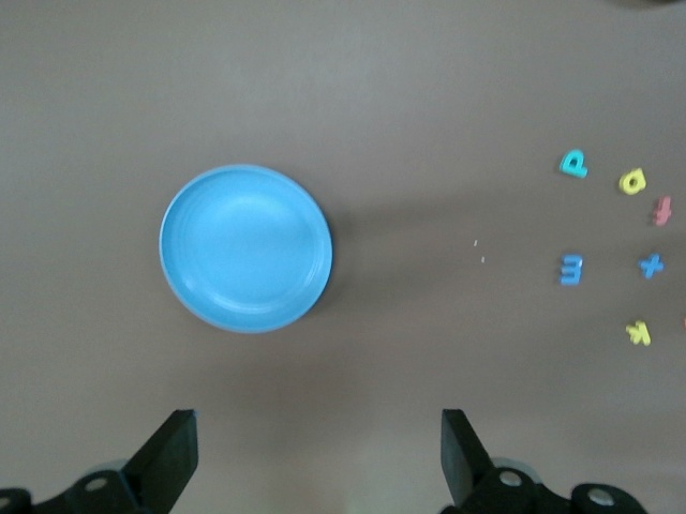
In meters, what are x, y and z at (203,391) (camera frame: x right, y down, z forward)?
(-0.192, 0.174, 0.554)

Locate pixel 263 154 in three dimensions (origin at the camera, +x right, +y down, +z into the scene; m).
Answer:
(-0.094, -0.121, 0.469)

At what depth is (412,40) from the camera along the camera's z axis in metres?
0.439

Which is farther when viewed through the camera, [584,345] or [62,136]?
[584,345]

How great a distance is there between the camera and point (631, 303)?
0.536 meters

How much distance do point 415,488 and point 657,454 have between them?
1.182 ft

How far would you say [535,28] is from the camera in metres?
0.439

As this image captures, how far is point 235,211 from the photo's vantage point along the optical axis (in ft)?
1.581

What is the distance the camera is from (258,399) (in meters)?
0.560

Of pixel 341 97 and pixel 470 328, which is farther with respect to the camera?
pixel 470 328

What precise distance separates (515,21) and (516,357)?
0.403 meters

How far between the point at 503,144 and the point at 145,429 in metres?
0.594

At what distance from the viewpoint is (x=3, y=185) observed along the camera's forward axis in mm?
470

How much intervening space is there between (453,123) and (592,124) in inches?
6.29

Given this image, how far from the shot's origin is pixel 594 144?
18.76 inches

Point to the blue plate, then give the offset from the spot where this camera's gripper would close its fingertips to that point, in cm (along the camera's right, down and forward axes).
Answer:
[247,247], offset (-10.8, -7.9, 33.0)

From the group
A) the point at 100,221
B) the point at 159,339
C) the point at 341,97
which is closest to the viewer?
the point at 341,97

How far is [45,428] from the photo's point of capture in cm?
56.4
